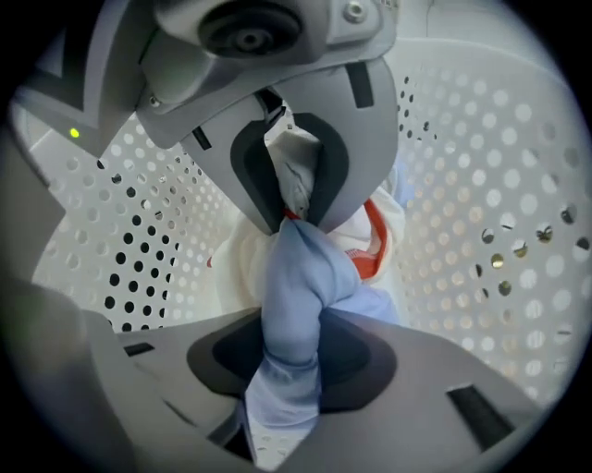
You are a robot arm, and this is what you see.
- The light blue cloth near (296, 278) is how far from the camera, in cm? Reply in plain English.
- The camera sees the light blue cloth near (296, 278) at a depth of 8.8 centimeters.
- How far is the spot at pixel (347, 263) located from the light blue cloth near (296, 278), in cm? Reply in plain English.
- The Euclidean distance from the spot at pixel (347, 263) to the light blue cloth near (296, 278) measures 3.6 centimeters.
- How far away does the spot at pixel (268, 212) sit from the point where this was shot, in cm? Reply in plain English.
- The distance between the lens and the spot at pixel (268, 212) is 8.8 centimeters.
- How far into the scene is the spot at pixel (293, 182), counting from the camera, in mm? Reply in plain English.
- The spot at pixel (293, 182) has a depth from the camera of 86 millimeters.
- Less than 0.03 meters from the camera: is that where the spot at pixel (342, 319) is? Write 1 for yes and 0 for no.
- 0
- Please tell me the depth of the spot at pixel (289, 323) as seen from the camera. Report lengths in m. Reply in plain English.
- Along the camera's viewing axis, the spot at pixel (289, 323) is 0.078 meters out.
